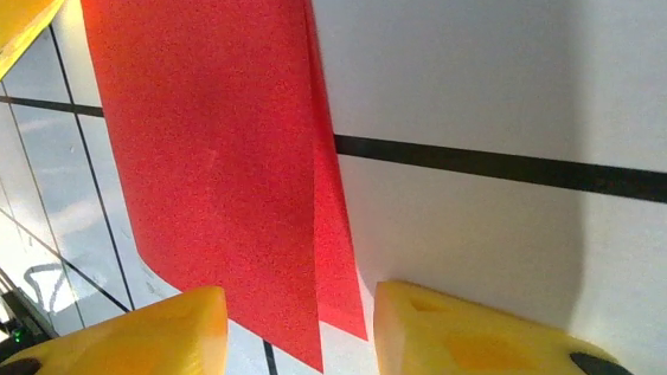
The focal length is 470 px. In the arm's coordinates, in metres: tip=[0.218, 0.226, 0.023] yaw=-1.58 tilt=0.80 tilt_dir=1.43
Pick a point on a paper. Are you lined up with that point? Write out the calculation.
Paper: at (194, 84)
Spot straight below the gripper: (338, 279)
Gap right in the image ~ -0.045 m
Gap up in the image ~ 0.036 m
Image right, in the arm's axes = (cos(yaw), sin(yaw)) = (cos(-1.58), sin(-1.58)) = (-0.009, -1.000)
Image up, in the arm's axes = (-sin(yaw), cos(yaw)) = (1.000, -0.009)
Move = gap right * image right + gap up * image up = -0.045 * (-0.009, -1.000) + 0.036 * (1.000, -0.009) = (0.036, 0.045) m
Target = tip + move = (0.218, 0.226) + (0.036, 0.045) = (0.254, 0.271) m
Length of the move = sqrt(0.036**2 + 0.045**2) = 0.058 m
Lined up (within 0.02 m)? 0.058 >= 0.02, so no
